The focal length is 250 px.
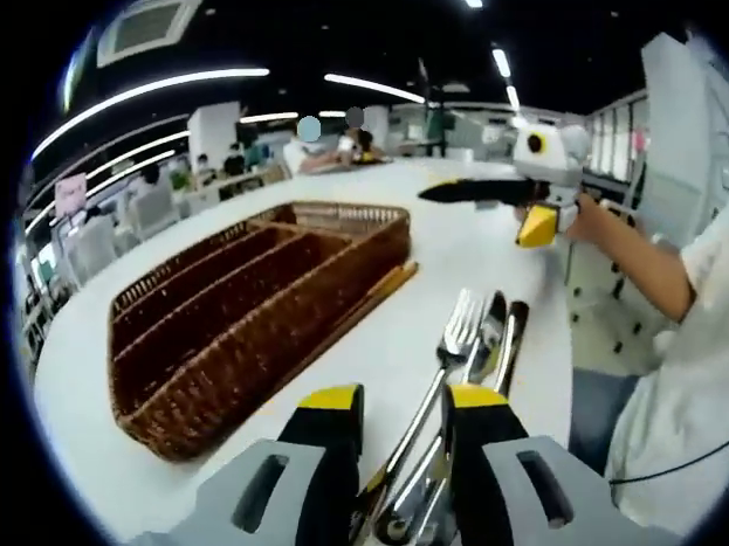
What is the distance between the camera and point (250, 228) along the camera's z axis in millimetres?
361

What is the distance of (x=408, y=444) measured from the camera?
109 millimetres

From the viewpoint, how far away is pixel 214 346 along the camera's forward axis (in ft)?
0.392

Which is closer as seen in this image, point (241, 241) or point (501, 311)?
point (501, 311)

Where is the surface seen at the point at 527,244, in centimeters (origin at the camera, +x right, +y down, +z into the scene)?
(11.1, -2.0, 14.4)

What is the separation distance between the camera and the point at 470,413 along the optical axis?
0.241 feet

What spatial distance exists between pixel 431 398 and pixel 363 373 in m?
0.049

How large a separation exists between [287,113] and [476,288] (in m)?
4.852

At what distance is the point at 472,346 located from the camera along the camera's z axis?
16.3cm

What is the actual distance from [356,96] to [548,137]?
509.7cm

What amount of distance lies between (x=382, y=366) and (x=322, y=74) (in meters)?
5.002

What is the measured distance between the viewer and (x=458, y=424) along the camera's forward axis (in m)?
0.069

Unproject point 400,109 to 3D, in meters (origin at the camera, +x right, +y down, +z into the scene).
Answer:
(0.663, -3.436, 4.337)

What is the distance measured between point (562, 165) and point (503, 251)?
0.141m

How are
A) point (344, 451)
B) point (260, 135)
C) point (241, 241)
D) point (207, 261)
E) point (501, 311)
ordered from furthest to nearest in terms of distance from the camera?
1. point (260, 135)
2. point (241, 241)
3. point (207, 261)
4. point (501, 311)
5. point (344, 451)

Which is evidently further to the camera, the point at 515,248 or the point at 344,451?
the point at 515,248

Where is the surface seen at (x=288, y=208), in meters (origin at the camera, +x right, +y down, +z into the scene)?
(-0.139, -0.116, 0.424)

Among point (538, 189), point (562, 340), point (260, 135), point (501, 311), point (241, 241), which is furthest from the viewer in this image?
point (260, 135)

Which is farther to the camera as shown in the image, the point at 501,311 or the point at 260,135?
the point at 260,135

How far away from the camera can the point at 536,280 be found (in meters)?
0.224

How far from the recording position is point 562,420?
94 millimetres

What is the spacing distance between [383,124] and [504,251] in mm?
5190

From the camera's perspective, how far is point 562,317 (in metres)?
0.169
